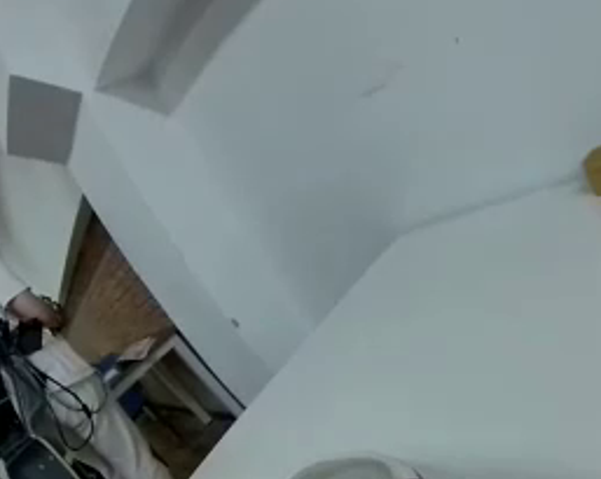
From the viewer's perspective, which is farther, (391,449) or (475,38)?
(475,38)

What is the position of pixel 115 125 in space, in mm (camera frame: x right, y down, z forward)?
(-513, -319, 985)

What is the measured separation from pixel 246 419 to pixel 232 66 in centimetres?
76.7

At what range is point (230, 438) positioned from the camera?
1.282ft

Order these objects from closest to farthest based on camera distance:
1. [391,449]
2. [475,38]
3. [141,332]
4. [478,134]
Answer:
[391,449] → [475,38] → [478,134] → [141,332]

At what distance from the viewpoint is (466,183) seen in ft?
2.00

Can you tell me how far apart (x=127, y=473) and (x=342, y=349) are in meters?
1.36

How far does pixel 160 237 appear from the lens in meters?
1.03

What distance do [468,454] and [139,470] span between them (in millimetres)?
1534

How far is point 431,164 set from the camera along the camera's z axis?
0.64 metres

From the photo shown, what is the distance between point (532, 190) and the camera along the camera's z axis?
0.53 metres

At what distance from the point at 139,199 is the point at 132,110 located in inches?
9.96

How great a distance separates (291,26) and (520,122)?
48.6 cm

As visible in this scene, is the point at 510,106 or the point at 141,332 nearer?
the point at 510,106

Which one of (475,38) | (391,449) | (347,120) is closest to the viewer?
(391,449)

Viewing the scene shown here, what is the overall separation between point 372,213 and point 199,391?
204.3cm

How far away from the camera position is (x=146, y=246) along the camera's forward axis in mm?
1119

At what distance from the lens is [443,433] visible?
0.698 ft

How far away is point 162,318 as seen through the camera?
199.0cm

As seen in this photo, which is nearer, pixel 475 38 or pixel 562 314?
pixel 562 314

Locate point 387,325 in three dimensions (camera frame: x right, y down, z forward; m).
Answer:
(0.103, 0.106, 0.416)

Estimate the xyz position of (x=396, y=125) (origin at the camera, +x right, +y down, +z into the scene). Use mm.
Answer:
(171, -222, 655)

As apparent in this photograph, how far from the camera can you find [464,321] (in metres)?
0.32
